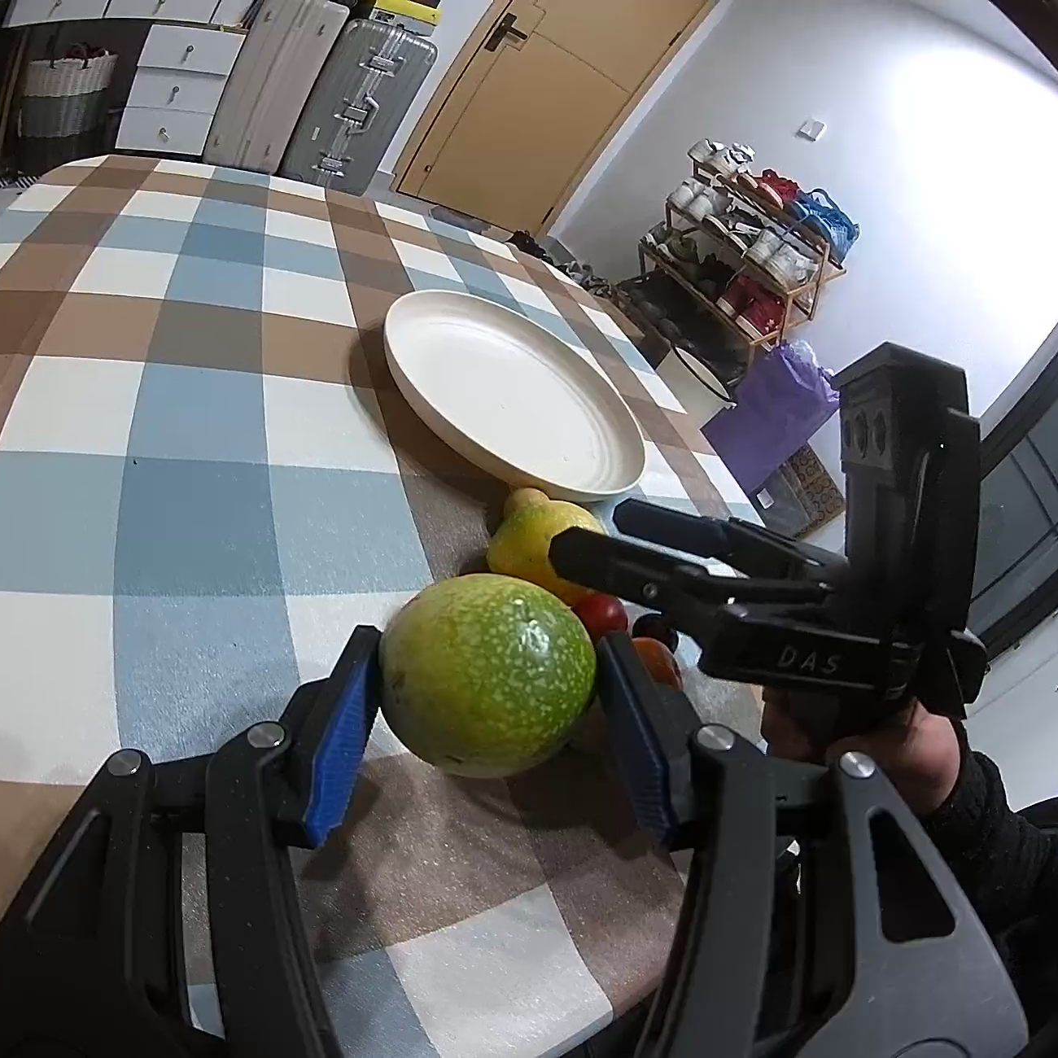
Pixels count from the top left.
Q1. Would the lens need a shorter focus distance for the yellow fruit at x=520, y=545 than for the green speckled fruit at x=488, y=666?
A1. No.

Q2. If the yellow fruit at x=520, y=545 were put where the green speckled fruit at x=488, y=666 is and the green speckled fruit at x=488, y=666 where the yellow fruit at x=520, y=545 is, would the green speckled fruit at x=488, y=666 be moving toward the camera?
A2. No.

